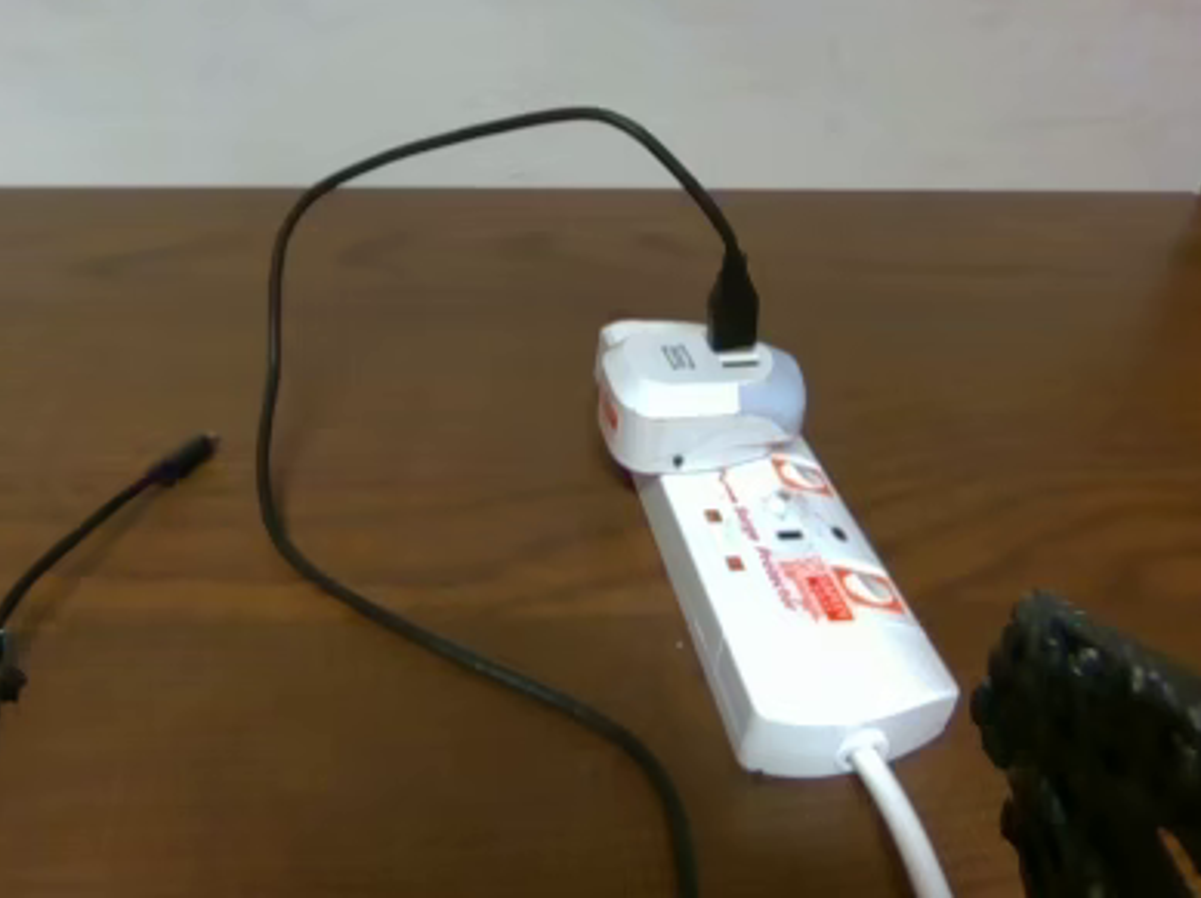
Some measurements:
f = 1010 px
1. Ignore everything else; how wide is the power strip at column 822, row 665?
6 cm
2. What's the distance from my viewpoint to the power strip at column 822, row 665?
27 cm
